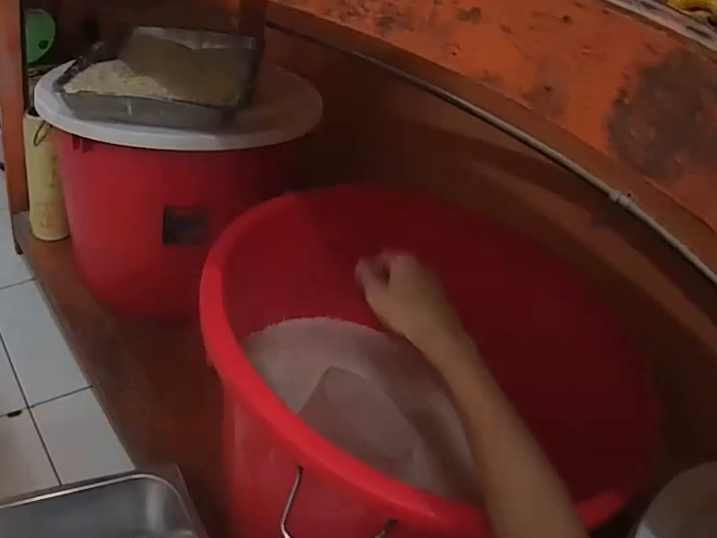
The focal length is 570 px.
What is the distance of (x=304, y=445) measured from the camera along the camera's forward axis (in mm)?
386

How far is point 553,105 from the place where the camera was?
22.6 centimetres

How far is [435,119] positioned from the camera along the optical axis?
1.365m

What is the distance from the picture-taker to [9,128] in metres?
1.051

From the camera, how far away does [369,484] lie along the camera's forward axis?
14.80 inches

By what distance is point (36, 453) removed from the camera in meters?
0.850

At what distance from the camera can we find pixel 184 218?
0.908 m

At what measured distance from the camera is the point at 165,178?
87.0 centimetres
